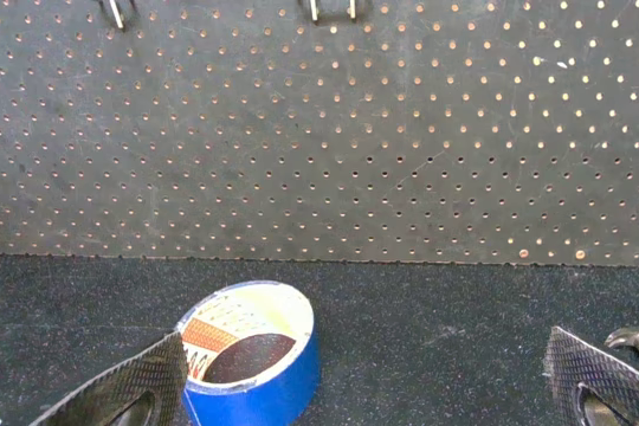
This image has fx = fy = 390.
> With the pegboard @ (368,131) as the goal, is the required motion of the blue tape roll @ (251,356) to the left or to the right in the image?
Right
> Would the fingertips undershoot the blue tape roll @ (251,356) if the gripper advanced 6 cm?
Yes
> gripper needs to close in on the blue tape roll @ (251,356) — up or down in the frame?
Down
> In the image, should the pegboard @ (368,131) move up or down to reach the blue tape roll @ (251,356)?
Down
